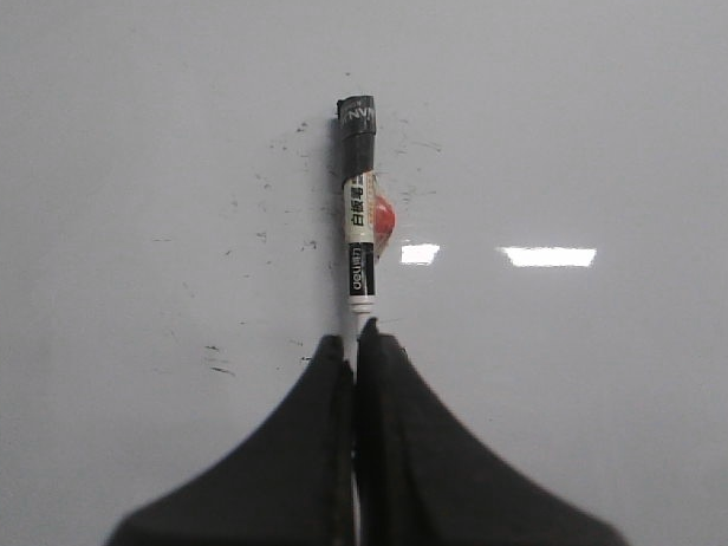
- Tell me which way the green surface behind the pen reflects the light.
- The surface behind the pen is whitish-grey, not green, and the bright reflections show to the right of the pen.
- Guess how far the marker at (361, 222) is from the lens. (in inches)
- 11.5 inches
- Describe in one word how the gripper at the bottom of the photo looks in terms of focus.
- Blurry
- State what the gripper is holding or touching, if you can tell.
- Unclear, possibly the marker's tip
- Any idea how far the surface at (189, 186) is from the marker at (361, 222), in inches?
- 4.3 inches
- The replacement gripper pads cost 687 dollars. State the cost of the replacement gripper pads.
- 687 dollars
